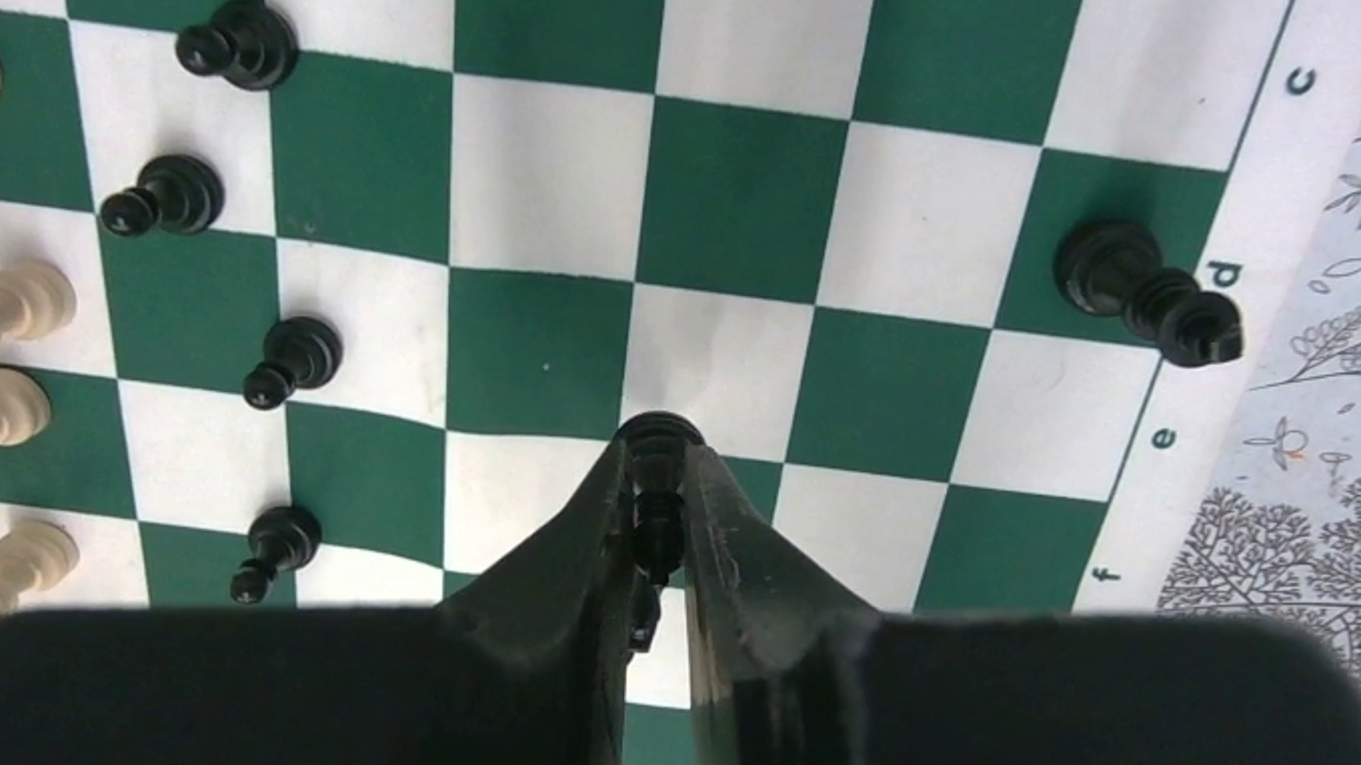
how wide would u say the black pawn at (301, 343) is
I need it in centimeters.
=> Approx. 1.4 centimeters
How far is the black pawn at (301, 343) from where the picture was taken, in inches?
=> Approx. 7.0 inches
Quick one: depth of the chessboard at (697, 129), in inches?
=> Approx. 6.4 inches
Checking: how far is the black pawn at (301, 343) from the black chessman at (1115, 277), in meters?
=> Approx. 0.160 meters
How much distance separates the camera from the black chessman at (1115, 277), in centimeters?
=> Approx. 16.0 centimeters
